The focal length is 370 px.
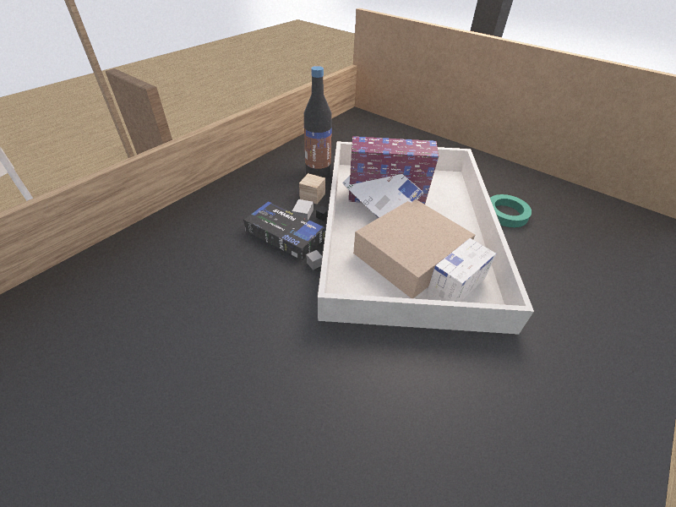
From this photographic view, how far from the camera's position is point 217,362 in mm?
679

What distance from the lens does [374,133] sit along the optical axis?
133.3 centimetres

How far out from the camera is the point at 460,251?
2.578 ft

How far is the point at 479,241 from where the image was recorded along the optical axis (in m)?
0.932

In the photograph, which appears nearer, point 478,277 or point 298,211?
point 478,277

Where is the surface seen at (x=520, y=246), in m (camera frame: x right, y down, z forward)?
(0.454, -0.018, 0.928)

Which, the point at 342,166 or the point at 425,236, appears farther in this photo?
the point at 342,166

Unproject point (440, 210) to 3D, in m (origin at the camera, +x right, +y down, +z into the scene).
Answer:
(0.279, -0.116, 1.016)

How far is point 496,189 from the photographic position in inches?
43.39

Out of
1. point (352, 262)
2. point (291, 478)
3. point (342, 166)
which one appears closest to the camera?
point (291, 478)

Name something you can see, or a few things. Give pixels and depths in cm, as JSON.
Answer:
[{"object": "block", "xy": [312, 188], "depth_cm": 99.6}, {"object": "box", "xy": [460, 271], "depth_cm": 74.4}, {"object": "bottle", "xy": [318, 128], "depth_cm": 99.5}]

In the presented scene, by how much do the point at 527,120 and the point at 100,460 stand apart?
1295 mm

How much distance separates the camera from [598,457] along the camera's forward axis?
58.3cm

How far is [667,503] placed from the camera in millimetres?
1367

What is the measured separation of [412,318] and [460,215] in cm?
40.2

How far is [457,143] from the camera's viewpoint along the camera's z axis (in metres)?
1.298

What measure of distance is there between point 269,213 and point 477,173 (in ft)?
1.866

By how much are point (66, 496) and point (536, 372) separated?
30.40 inches
